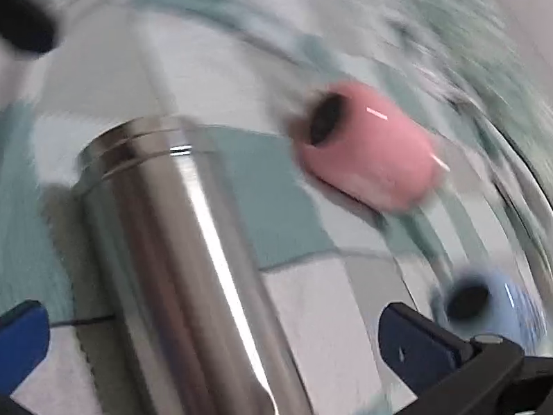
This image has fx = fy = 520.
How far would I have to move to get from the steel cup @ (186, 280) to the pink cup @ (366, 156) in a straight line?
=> I get 24.1 cm.
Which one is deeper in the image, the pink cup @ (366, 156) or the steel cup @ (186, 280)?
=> The farther one is the pink cup.
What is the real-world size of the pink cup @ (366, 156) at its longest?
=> Roughly 12.4 cm at its longest.
